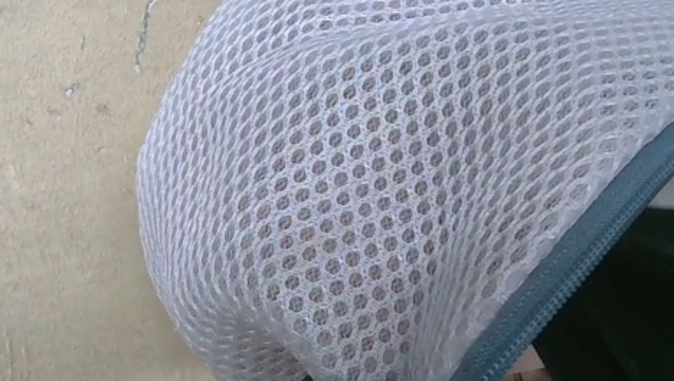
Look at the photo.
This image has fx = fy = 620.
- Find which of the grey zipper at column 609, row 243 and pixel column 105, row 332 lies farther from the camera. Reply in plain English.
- Comparing how far the grey zipper at column 609, row 243 and pixel column 105, row 332 are from the camera, the farther is pixel column 105, row 332.
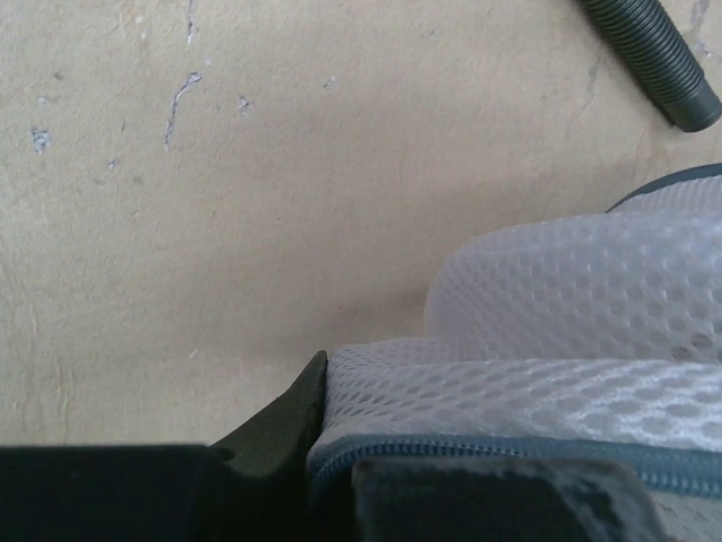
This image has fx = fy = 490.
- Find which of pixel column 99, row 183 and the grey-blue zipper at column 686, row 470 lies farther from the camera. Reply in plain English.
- Comparing how far pixel column 99, row 183 and the grey-blue zipper at column 686, row 470 are from the camera, the farther is pixel column 99, row 183.
